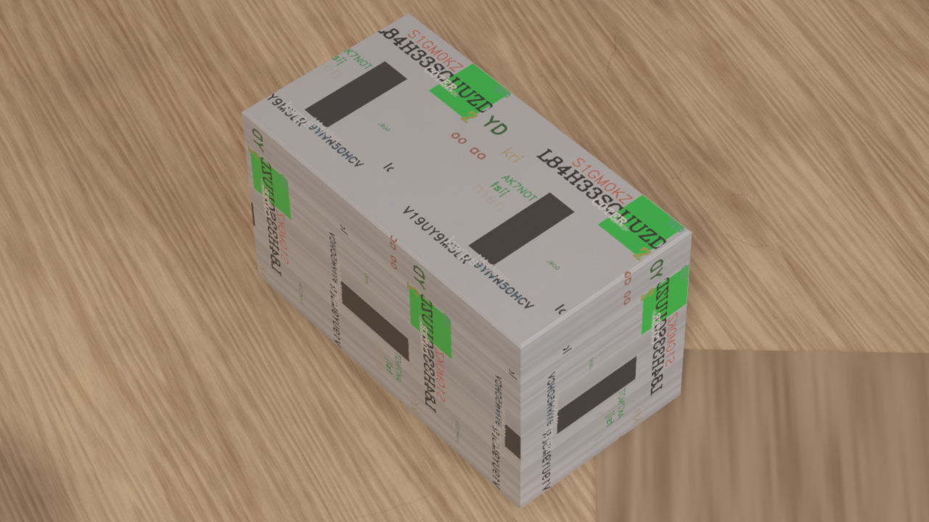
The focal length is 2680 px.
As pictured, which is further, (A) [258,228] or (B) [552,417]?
(A) [258,228]

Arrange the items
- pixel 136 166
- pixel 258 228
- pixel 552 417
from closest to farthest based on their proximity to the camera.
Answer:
pixel 552 417 → pixel 258 228 → pixel 136 166

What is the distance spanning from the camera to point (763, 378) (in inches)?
32.67

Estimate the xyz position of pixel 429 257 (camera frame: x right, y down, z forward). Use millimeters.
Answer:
(-10, -1, 765)

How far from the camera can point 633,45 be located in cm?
93.4

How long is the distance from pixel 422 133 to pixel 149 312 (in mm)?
117

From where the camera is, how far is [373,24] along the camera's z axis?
0.94 metres

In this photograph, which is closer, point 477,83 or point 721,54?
point 477,83

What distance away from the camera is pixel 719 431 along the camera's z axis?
2.677 ft

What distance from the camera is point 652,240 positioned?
0.77m

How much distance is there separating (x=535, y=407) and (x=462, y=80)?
0.359 feet

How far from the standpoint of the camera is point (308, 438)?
0.82m

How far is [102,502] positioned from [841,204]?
26.2 cm

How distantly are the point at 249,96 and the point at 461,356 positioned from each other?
0.18 metres

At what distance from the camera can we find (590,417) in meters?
0.79

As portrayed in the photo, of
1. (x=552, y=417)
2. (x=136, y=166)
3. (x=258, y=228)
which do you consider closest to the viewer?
(x=552, y=417)

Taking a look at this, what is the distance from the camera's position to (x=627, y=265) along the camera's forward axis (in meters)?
0.76

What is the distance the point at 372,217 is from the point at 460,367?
0.05 meters

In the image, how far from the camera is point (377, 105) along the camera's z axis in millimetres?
807

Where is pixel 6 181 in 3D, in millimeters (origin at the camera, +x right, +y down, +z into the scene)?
(-153, -27, 893)

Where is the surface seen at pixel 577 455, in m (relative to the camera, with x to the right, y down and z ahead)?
(0.034, 0.058, 0.801)

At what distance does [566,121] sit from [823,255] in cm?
10.3

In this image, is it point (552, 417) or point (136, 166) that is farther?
point (136, 166)
